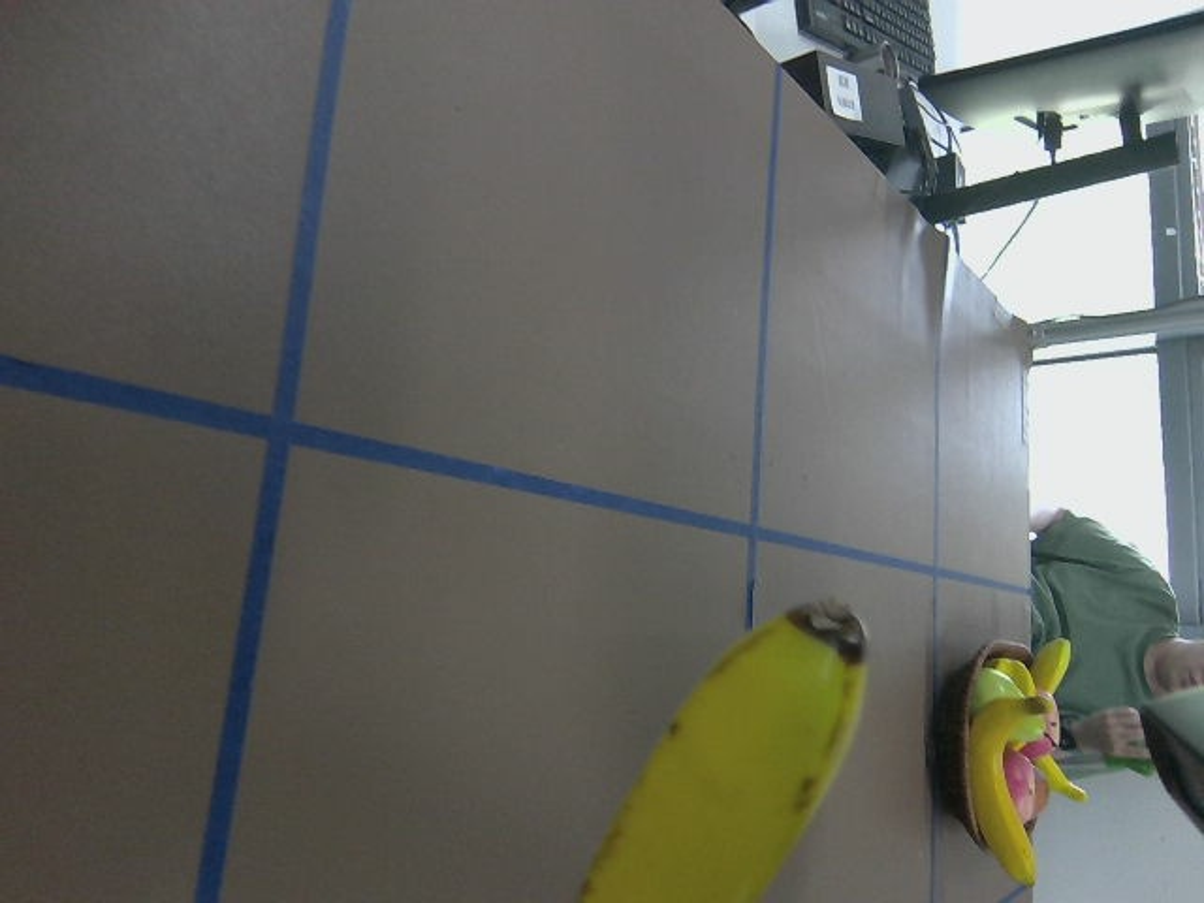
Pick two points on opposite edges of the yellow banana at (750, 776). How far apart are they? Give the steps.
True size: about 2.4 cm
Endpoints: (670, 727), (811, 813)
Size in the image = sqrt((811 - 670)^2 + (813 - 727)^2) = 165 px
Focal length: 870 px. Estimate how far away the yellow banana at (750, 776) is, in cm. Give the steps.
Distance from the camera = focal length * true size / size in the image = 870 * 2.4 / 165 = 12.7 cm
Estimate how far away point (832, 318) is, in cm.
78.2
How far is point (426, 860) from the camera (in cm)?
40.9
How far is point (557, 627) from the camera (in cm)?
48.6
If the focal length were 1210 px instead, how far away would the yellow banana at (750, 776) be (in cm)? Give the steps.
Distance from the camera = focal length * true size / size in the image = 1210 * 2.4 / 165 = 17.6 cm
